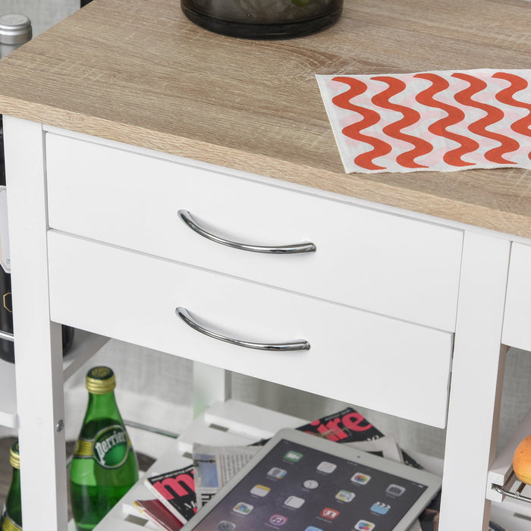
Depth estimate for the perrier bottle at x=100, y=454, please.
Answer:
Its depth is about 150 centimeters.
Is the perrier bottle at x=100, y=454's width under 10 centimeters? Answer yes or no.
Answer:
Yes.
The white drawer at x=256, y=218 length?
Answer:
It measures roughly 31 centimeters.
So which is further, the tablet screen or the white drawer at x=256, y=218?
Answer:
The tablet screen, it's more distant.
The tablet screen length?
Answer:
Roughly 21 centimeters.
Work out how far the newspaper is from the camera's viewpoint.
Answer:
The newspaper sits about 144 centimeters away.
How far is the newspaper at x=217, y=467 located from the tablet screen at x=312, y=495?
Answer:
Approximately 11 centimeters.
